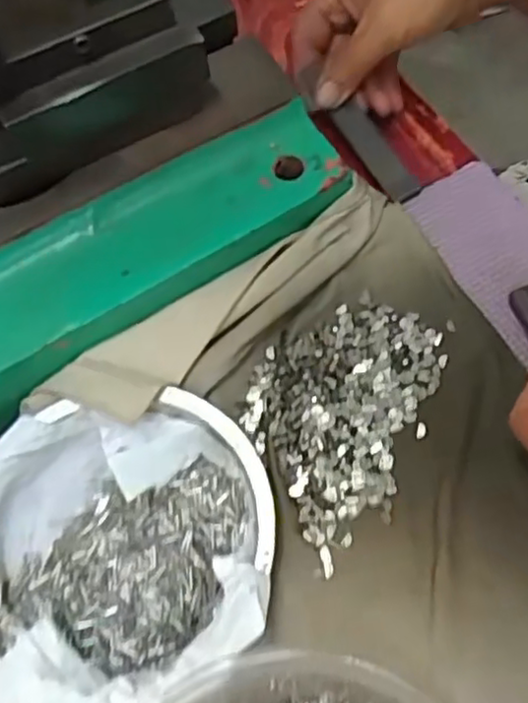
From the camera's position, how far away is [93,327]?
309 millimetres

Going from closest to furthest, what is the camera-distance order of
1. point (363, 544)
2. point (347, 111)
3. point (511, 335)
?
point (363, 544), point (511, 335), point (347, 111)

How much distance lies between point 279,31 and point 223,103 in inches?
6.12

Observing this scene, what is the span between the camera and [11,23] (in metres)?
0.27

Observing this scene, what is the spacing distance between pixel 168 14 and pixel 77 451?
0.20m

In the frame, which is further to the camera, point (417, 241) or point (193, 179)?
point (417, 241)

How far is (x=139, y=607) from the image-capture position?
0.31 meters

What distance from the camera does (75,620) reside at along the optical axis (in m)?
0.30

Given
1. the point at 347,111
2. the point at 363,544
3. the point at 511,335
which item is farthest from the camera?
the point at 347,111

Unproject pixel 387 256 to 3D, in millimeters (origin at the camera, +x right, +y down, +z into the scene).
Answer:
(67, -52, 346)

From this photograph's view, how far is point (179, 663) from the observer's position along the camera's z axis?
275 millimetres

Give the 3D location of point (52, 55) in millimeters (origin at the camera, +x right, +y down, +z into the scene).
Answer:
(-83, -123, 284)

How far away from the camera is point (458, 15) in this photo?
35.0cm

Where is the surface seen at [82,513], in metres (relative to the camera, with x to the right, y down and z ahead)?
(-0.074, 0.068, 0.319)

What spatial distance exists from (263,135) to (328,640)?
226mm

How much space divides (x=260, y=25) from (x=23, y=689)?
0.39 metres

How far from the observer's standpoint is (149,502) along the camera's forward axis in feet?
1.04

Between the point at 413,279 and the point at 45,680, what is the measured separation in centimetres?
23.1

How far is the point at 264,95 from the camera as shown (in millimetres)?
318

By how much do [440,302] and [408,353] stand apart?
0.112 ft

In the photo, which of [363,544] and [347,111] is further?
[347,111]

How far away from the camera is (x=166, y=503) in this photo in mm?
315
